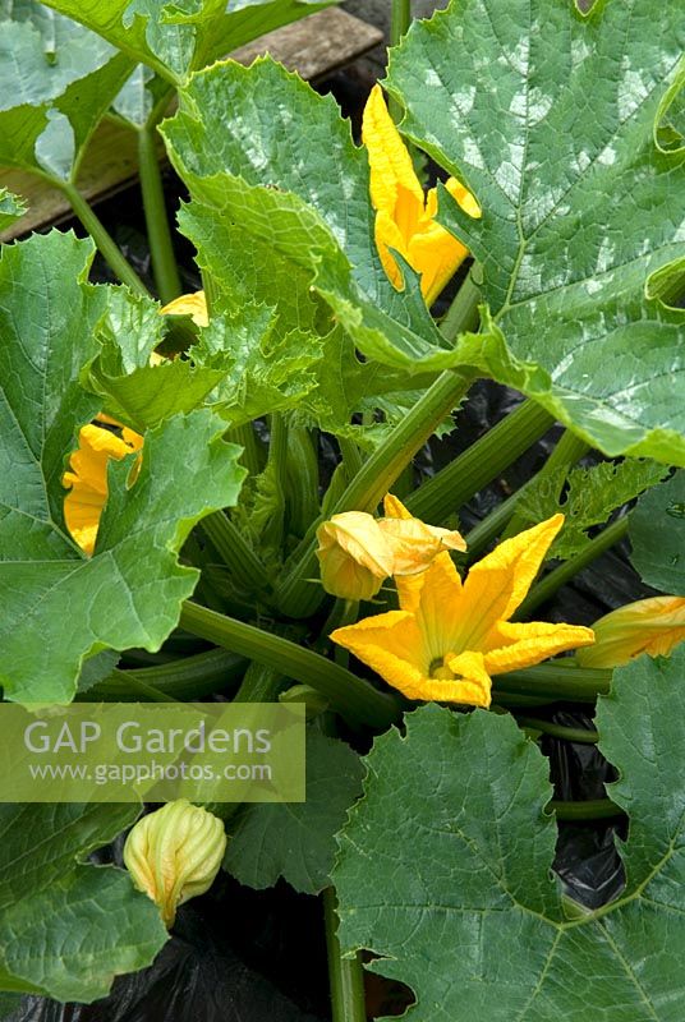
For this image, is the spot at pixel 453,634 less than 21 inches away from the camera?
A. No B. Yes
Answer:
A. No
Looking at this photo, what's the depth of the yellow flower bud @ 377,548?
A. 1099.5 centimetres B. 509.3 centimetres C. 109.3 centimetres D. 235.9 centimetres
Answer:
C. 109.3 centimetres
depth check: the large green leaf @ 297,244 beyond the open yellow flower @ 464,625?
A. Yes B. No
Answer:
B. No
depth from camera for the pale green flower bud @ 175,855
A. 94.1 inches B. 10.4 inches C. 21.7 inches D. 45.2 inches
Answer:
D. 45.2 inches
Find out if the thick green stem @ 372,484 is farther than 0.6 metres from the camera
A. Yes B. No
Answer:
A. Yes
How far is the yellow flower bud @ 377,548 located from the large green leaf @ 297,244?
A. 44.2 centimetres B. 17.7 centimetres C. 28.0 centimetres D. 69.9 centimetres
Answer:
B. 17.7 centimetres
